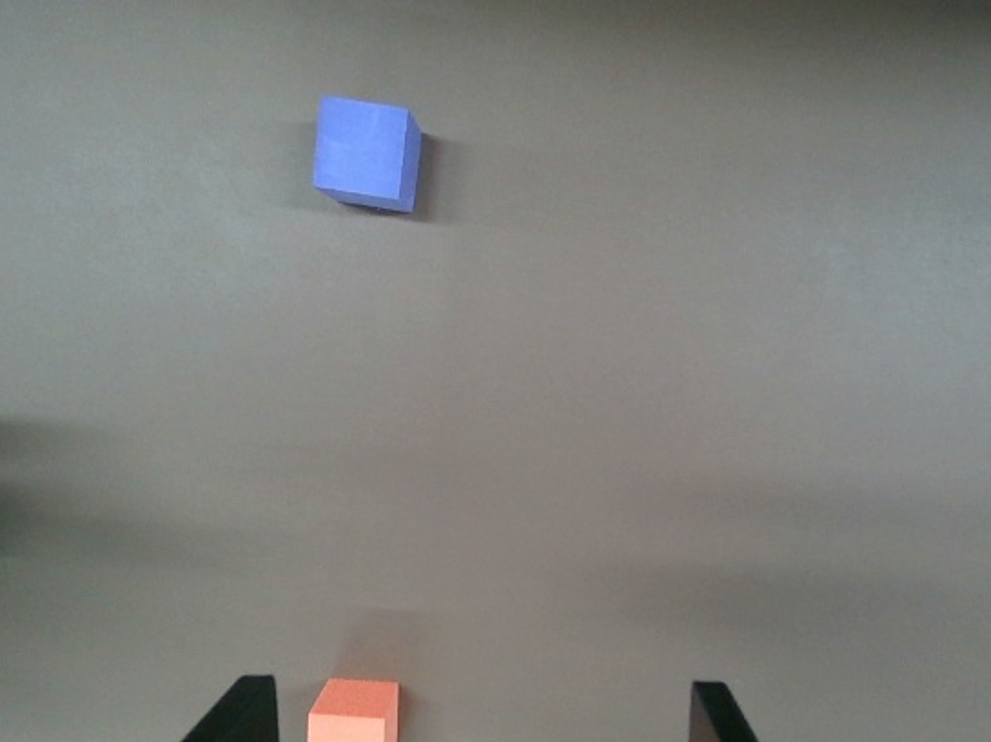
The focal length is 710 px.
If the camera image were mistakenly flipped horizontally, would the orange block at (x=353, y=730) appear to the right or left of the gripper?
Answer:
Right.
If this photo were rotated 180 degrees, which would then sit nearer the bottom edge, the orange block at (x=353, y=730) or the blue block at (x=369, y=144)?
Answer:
The blue block.
